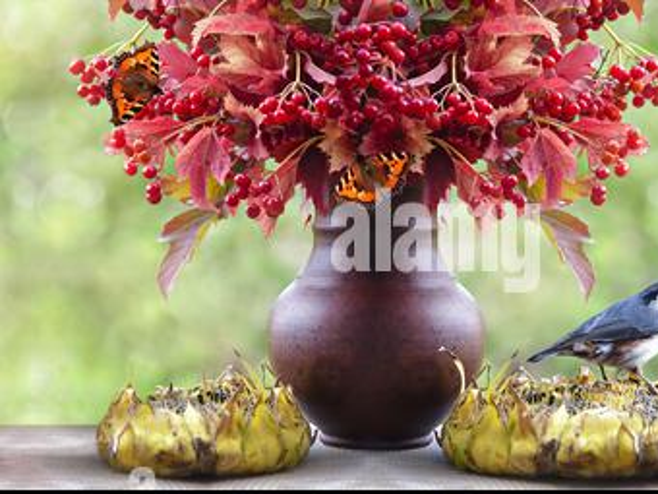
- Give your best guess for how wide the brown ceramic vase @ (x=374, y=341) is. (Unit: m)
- 0.153m or so.
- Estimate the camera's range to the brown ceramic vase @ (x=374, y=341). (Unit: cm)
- About 141.2cm.
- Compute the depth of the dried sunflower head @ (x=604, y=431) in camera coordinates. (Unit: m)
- The dried sunflower head @ (x=604, y=431) sits about 1.294m away.
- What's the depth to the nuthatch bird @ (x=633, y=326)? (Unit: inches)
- 56.4in, roughly.
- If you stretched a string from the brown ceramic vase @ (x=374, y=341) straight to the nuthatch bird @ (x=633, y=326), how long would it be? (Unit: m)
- My estimate is 0.190m.
